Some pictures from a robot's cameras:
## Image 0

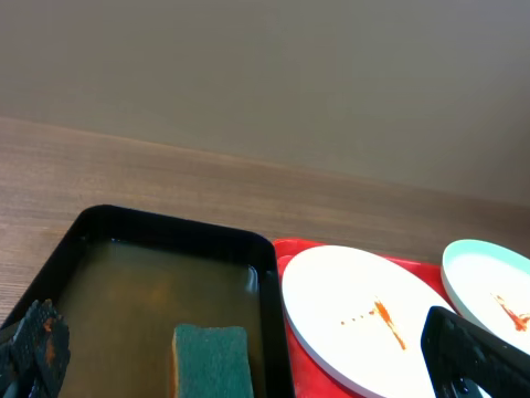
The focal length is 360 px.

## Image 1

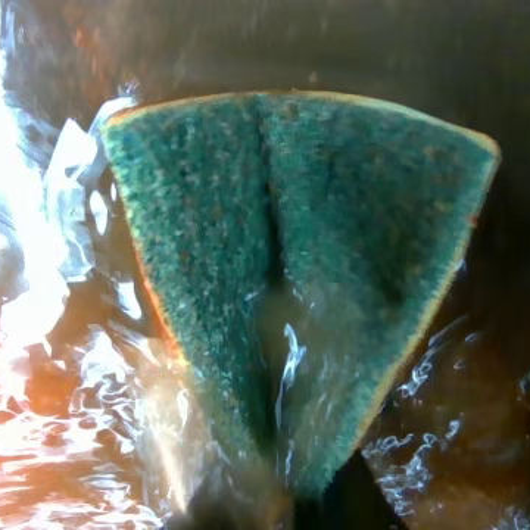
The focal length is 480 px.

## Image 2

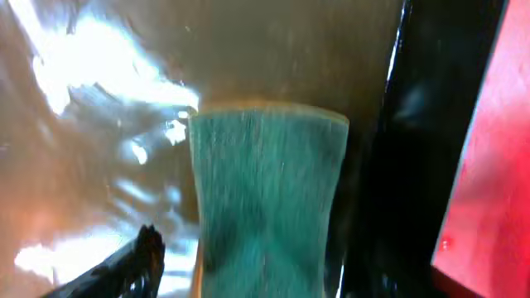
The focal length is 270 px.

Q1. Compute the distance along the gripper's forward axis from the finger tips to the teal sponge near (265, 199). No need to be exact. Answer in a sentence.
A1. In the pointing direction, the distance still to close between the jaws and the teal sponge near (265, 199) is 1 cm.

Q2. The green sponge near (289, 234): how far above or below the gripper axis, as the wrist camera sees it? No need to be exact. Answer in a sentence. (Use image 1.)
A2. Aligning the fingers with the green sponge near (289, 234), as seen in the wrist camera, takes a vertical move of 4 cm up.

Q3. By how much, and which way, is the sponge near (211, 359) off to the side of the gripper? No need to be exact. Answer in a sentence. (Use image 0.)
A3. To be in line with the sponge near (211, 359), the fingertips should slide 2 cm to the left.

